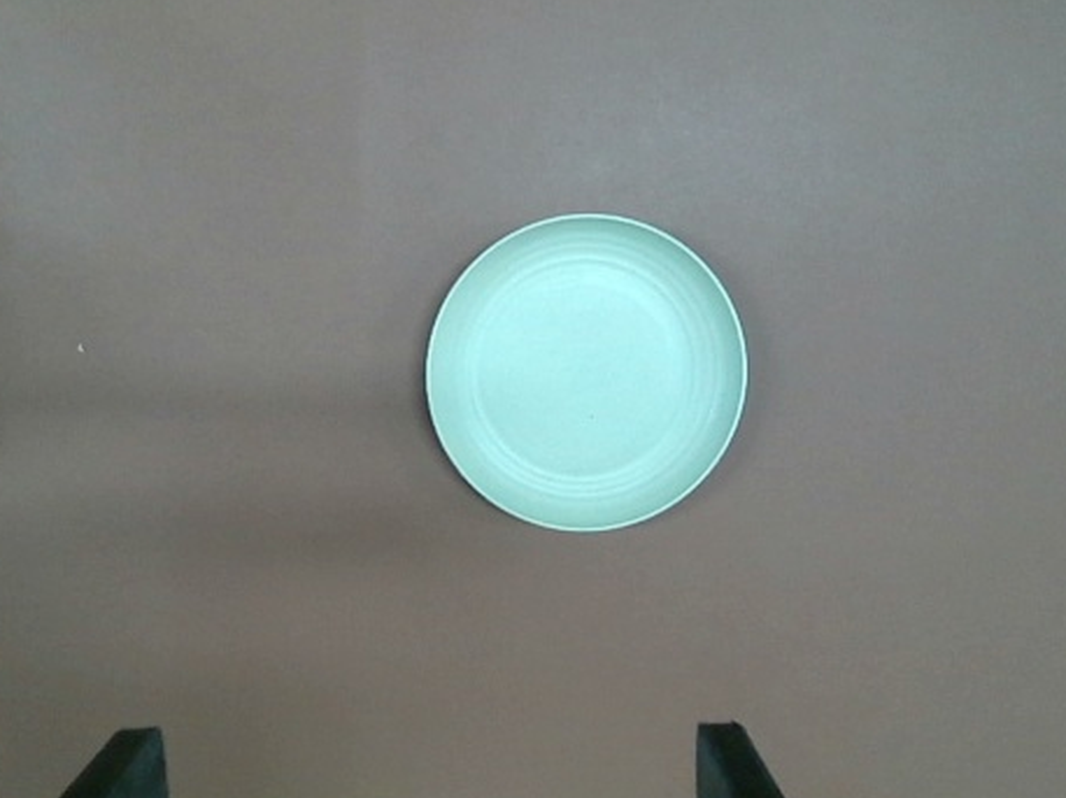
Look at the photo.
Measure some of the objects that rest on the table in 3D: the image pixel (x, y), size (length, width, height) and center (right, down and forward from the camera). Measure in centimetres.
1. mint green plate: [587, 373]; [21.9, 21.9, 1.9]; [3.7, -1.7, 65.0] cm

